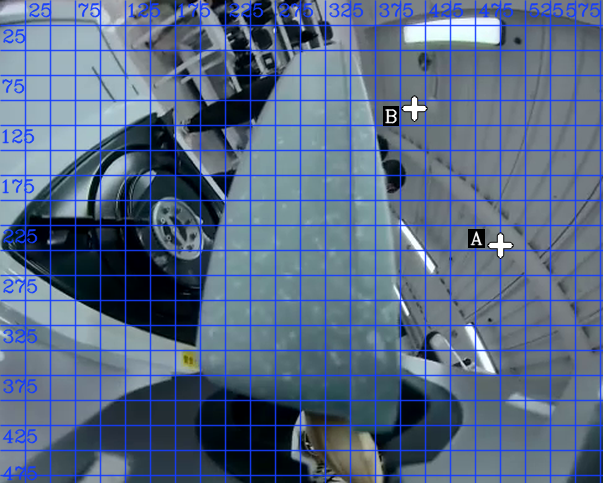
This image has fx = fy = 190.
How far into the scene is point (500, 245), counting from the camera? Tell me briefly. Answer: The range from the camera to point (500, 245) is 1.49 m.
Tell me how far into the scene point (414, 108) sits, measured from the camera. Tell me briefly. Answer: The distance from the camera to point (414, 108) is 2.28 m.
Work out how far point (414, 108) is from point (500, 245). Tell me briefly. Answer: In the real scene, point (414, 108) and point (500, 245) are separated by 2.37 m, point to point.
